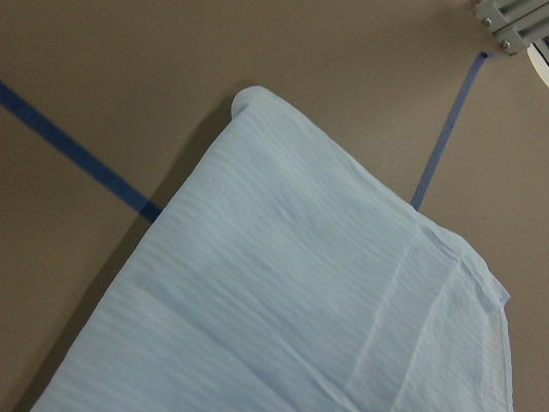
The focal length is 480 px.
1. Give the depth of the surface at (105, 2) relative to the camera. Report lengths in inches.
11.8
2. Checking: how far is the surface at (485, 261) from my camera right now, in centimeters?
42.9
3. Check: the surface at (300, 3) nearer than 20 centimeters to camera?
no
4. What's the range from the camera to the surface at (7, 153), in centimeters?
25.7
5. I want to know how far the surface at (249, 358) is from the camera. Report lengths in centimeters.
30.0
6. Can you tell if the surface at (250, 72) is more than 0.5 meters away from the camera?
no
